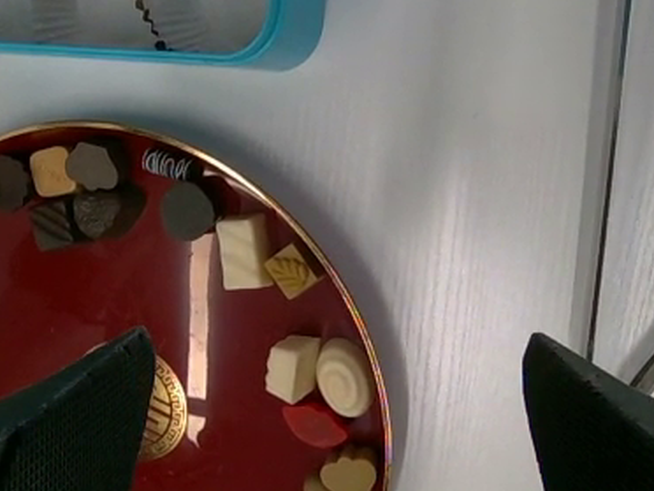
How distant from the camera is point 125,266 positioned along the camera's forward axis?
0.360 meters

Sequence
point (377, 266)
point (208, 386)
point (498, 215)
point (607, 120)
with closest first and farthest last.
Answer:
point (607, 120), point (498, 215), point (377, 266), point (208, 386)

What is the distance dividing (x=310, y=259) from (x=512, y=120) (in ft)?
0.358

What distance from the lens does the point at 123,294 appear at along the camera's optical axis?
0.364m

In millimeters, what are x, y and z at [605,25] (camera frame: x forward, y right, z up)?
(278, 114, 90)

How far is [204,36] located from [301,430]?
191 mm

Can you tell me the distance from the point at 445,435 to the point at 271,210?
0.451ft

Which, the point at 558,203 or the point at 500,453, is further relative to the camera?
the point at 500,453

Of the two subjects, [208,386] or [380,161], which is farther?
[208,386]

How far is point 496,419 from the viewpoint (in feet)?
1.060

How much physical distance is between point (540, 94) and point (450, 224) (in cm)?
6.8

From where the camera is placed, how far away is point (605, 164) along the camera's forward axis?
288 mm

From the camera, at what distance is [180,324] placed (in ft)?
1.172

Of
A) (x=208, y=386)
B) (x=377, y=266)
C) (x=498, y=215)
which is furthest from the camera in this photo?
(x=208, y=386)

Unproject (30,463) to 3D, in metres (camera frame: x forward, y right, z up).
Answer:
(0.091, -0.039, -0.029)

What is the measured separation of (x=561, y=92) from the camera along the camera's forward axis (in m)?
0.288

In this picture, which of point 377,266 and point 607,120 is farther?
point 377,266

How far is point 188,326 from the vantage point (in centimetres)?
35.6

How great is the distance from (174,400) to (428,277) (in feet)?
0.501

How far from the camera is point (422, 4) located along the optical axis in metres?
0.297

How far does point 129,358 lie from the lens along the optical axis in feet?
0.432

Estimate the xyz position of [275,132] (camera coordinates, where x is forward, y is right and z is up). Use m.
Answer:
(0.327, -0.024, 0.053)

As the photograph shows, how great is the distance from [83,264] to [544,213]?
235 mm
